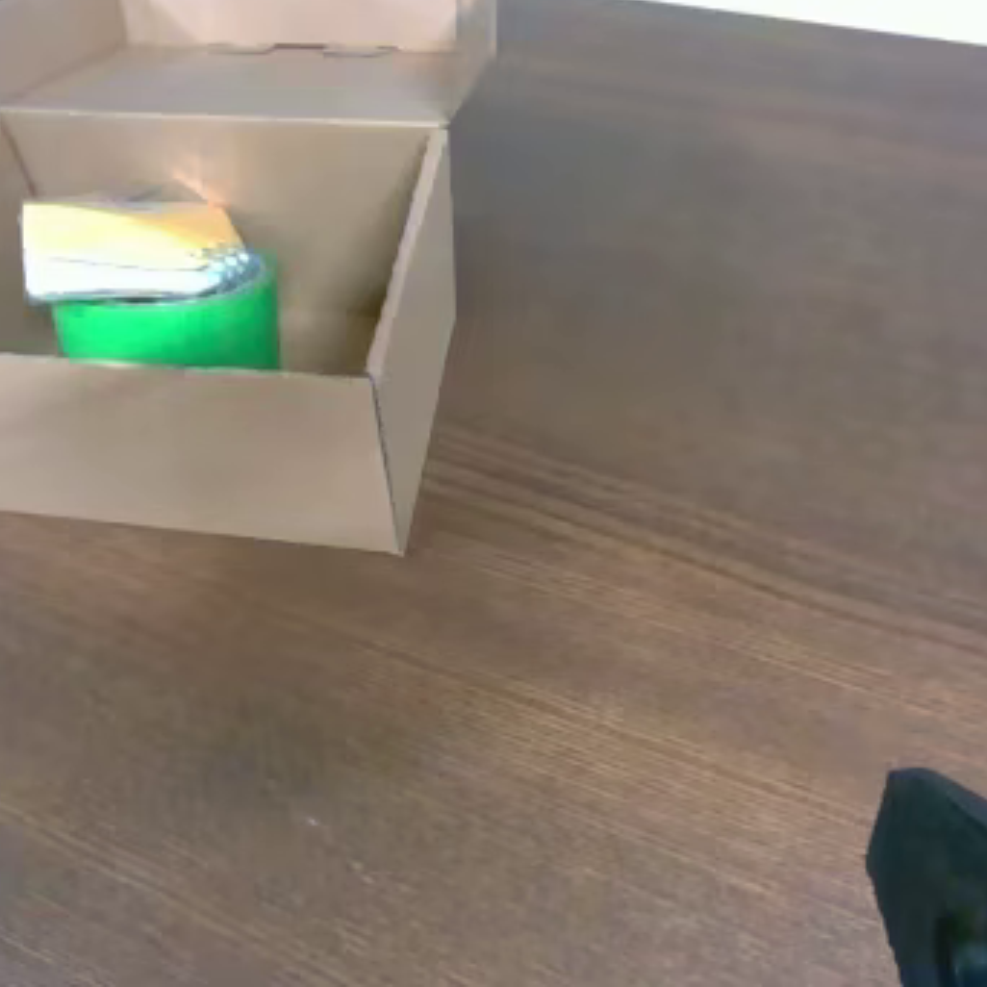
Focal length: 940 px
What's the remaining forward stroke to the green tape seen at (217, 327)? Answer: 26.6 cm more.
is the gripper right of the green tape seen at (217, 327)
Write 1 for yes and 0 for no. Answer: 1
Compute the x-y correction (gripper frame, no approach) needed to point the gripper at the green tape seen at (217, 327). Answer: It's 8.1 cm left and 2.7 cm down.
